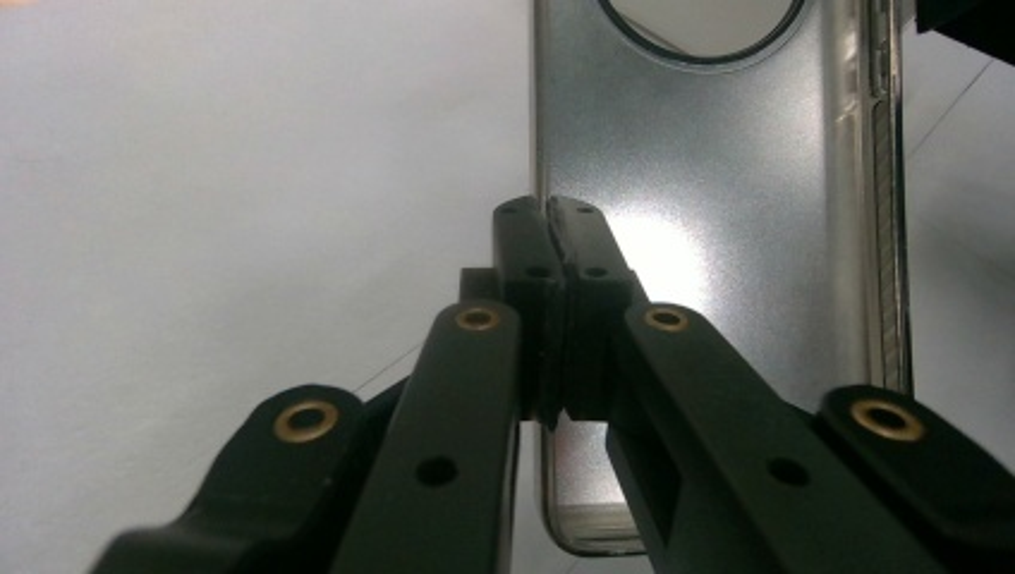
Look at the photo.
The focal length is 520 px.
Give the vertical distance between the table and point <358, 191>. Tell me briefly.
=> It's 0mm up.
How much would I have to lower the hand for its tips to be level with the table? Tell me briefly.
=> I'd estimate 97mm.
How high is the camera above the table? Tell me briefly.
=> The camera is at 182mm.
